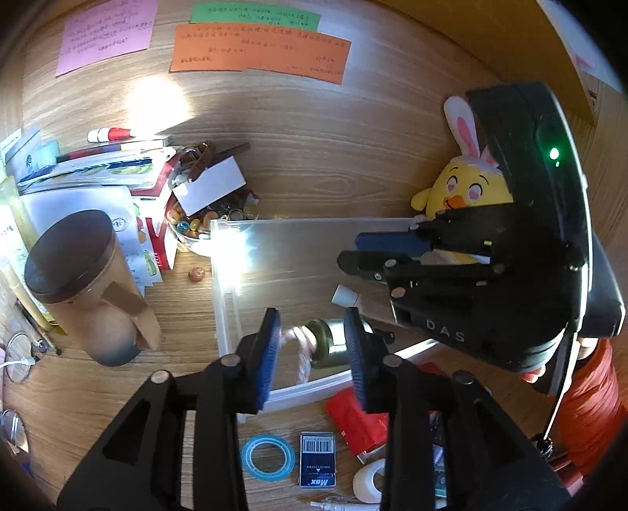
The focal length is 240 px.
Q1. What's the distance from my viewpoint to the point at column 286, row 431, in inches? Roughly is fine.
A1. ~6 in

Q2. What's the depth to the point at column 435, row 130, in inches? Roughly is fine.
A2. ~13 in

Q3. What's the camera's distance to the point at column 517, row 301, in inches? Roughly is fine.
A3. ~3 in

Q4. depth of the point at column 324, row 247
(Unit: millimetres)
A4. ~273 mm

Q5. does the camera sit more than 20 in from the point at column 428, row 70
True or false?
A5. false

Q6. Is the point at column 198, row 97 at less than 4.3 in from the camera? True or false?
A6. false

